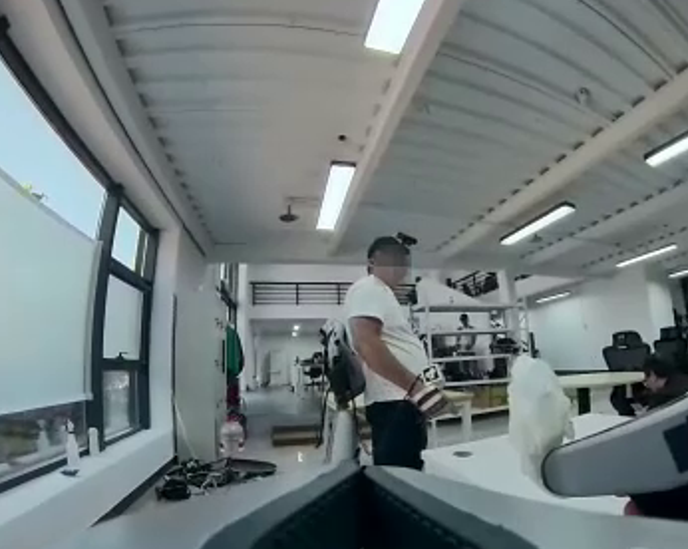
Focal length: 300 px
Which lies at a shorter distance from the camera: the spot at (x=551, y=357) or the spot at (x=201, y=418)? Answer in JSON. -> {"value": "spot at (x=201, y=418)"}
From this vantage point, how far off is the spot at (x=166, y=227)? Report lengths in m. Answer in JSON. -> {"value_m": 3.20}
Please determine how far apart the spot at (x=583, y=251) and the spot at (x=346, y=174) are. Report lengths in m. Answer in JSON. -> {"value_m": 4.79}
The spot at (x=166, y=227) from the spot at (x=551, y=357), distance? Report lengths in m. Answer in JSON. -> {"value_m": 6.51}
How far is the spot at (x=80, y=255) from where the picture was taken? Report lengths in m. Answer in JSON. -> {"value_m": 1.86}
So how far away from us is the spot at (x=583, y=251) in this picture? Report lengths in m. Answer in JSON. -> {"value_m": 4.56}
